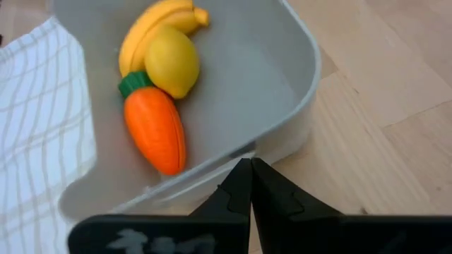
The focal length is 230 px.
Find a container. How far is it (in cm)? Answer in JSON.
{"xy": [244, 109], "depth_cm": 17.3}
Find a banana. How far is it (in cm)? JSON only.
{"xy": [174, 13], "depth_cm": 19.5}
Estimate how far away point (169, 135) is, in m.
0.160
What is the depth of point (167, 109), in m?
0.166
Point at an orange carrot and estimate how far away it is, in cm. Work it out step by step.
Location: (152, 120)
Edges: (132, 138), (180, 120)
Apparent size = √((180 − 132)² + (138 − 120)²) = 51 px
Physical size ≈ 3.7 cm
Distance from the camera = focal length × physical size ÷ apparent size = 230 × 3.7 ÷ 51 = 16.7 cm
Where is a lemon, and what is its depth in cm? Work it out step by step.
Location: (171, 59)
Edges: (156, 85), (188, 38)
Apparent size = √((188 − 156)² + (85 − 38)²) = 57 px
Physical size ≈ 4.5 cm
Distance from the camera = focal length × physical size ÷ apparent size = 230 × 4.5 ÷ 57 = 18.2 cm
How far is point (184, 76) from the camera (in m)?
0.174
